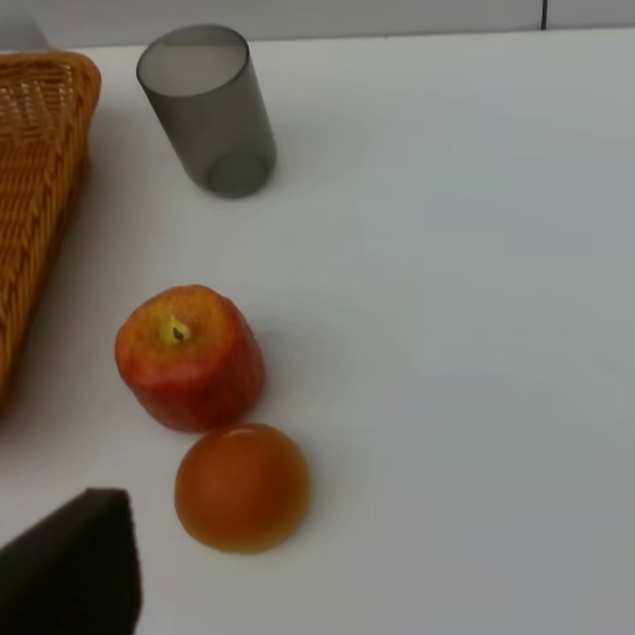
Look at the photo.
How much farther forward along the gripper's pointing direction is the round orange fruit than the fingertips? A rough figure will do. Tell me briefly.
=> 0.22 m ahead.
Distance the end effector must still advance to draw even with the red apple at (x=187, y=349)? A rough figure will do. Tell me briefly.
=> 0.27 m more.
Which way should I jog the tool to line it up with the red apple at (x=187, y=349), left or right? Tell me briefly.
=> Left.
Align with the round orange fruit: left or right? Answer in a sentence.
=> The answer is left.
